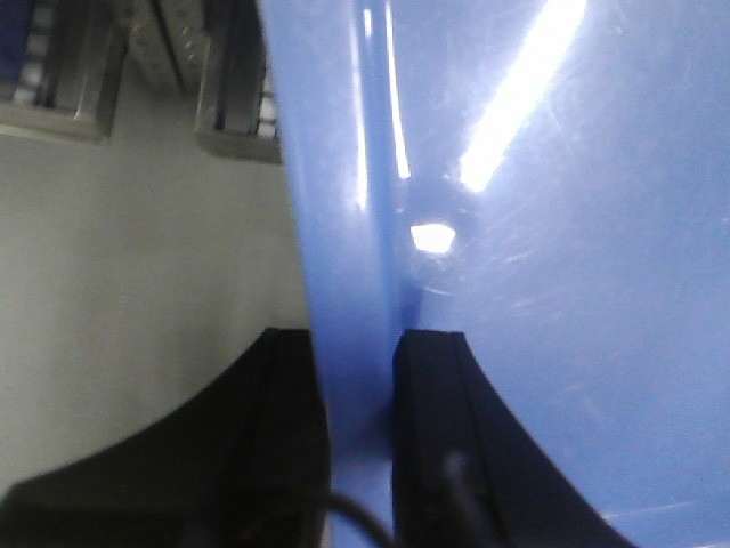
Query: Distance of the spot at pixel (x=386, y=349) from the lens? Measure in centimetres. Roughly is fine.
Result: The camera sees the spot at pixel (x=386, y=349) at a depth of 10 centimetres.
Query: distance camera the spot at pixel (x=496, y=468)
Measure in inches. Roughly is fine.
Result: The distance from the camera to the spot at pixel (x=496, y=468) is 3 inches.
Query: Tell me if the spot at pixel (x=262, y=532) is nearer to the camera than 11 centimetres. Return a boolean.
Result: True
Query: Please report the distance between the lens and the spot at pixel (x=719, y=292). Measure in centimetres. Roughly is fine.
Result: The range from the camera to the spot at pixel (x=719, y=292) is 16 centimetres.
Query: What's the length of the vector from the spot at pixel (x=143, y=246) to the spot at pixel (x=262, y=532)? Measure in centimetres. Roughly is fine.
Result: Measured in 3D, the distance from the spot at pixel (x=143, y=246) to the spot at pixel (x=262, y=532) is 95 centimetres.
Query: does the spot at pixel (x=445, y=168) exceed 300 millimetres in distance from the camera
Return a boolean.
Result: False
